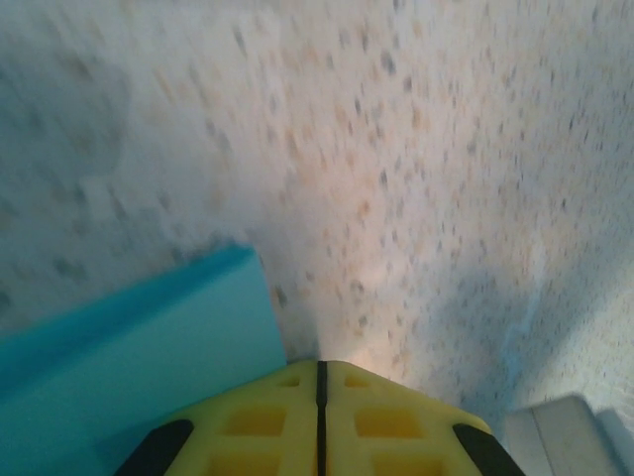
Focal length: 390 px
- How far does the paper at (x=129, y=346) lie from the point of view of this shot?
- The depth is 2.3 in.
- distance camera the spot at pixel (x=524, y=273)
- Approximately 5.9 in.
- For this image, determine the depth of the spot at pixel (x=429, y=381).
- 5.0 in from the camera.
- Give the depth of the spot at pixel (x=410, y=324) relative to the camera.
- Close to 4.5 in.
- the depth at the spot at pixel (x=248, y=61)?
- I'd say 2.6 in.
